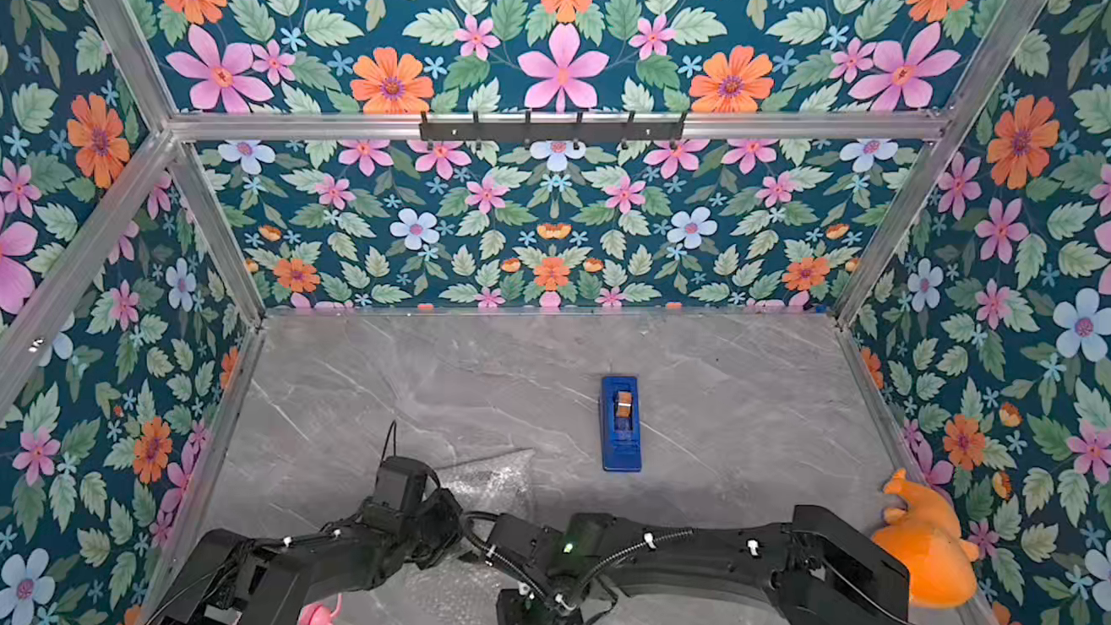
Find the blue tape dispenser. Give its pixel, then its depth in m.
(619, 394), 1.011 m
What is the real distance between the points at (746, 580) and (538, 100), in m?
0.734
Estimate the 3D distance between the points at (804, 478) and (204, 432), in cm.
102.8
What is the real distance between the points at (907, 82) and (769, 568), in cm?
81.1
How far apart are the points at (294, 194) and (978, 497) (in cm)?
119.2
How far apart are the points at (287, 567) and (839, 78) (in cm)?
97.0
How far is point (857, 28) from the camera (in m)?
0.857
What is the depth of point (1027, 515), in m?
0.847
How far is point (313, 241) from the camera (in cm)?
113.5
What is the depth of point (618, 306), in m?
1.253
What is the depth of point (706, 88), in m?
0.918
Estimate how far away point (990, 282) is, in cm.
90.1
